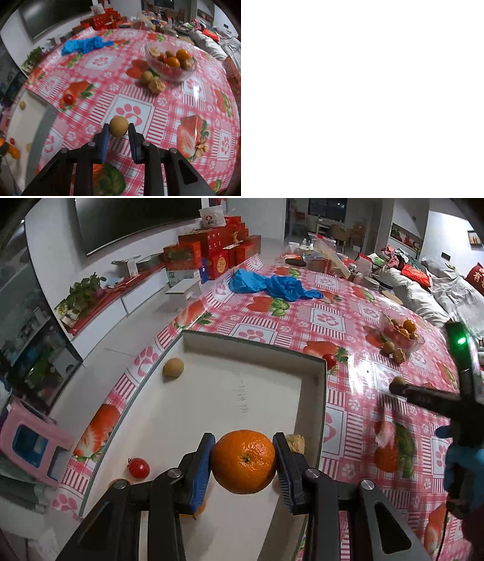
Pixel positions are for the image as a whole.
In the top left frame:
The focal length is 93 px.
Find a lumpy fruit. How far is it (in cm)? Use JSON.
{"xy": [156, 85], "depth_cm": 14.5}
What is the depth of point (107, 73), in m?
0.208
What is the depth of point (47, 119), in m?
0.141
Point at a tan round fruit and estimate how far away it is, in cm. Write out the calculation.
Pixel: (119, 126)
Edge pixels: (113, 136), (123, 116)
Size in pixels = √((123 - 113)² + (136 - 116)²) = 22 px
True size ≈ 2.7 cm
Depth = focal length × true size / size in pixels = 93 × 2.7 / 22 = 11.4 cm
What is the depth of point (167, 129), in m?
0.131
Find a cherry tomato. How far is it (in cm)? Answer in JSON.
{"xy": [68, 98], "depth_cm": 16.9}
